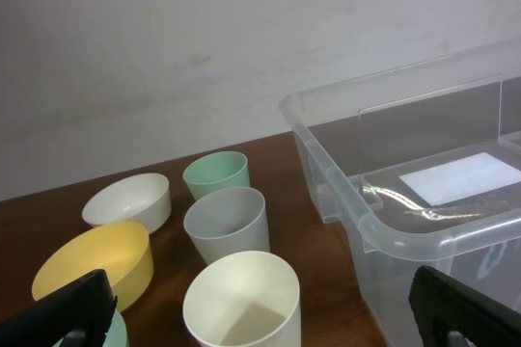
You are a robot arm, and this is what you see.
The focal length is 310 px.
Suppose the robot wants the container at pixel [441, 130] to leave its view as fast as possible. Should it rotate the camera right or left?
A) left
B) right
A)
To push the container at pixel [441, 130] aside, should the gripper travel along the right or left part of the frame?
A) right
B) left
A)
